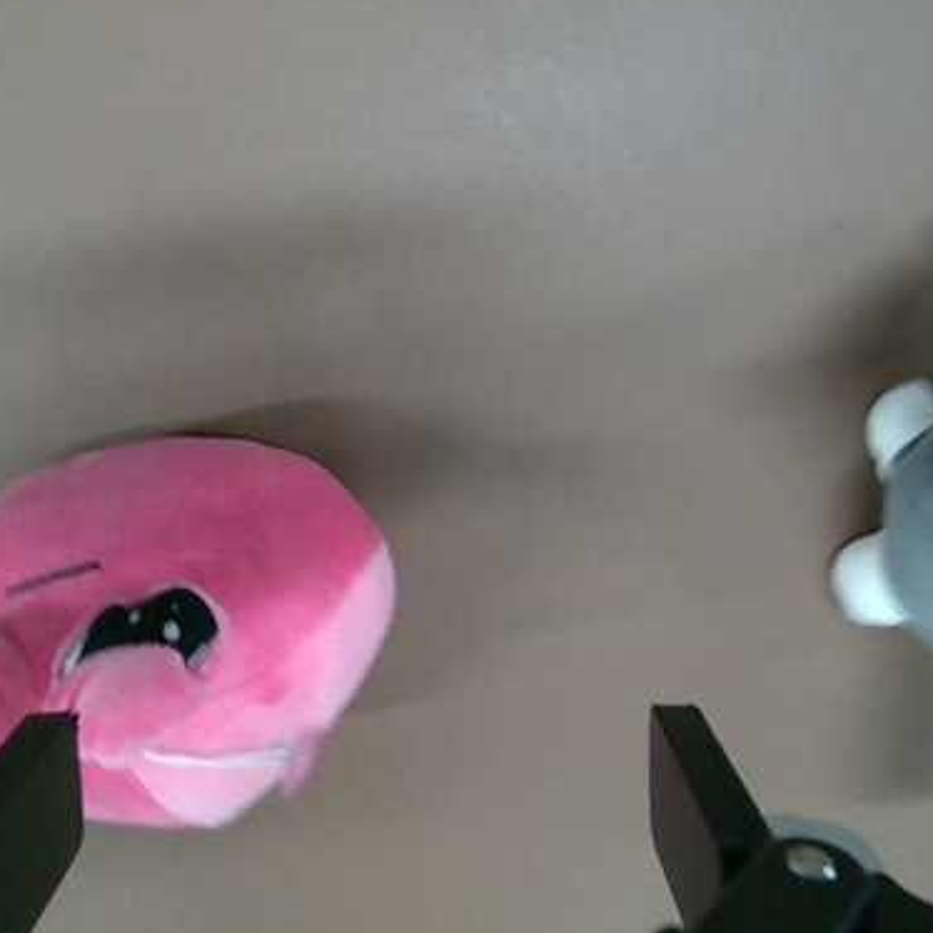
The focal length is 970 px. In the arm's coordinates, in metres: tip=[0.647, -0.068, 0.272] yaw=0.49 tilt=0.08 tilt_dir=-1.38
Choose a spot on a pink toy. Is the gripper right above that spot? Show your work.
Pink toy: pixel (178, 592)
Where the gripper would land: (413, 389)
Gap right in the image ≈ -0.067 m
Gap up in the image ≈ -0.030 m
Image right, in the arm's axes = (cos(yaw), sin(yaw)) = (cos(0.49), sin(0.49)) = (0.882, 0.471)
Image up, in the arm's axes = (-sin(yaw), cos(yaw)) = (-0.471, 0.882)
Move = gap right × image right + gap up × image up = -0.067 × (0.882, 0.471) + (-0.030) × (-0.471, 0.882) = (-0.045, -0.058) m
New position = tip + move = (0.647, -0.068) + (-0.045, -0.058) = (0.602, -0.126) m
Length of the move = √((-0.045)² + (-0.058)²) = 0.073 m
Lined up (within 0.02 m)? 0.073 ≥ 0.02, so no
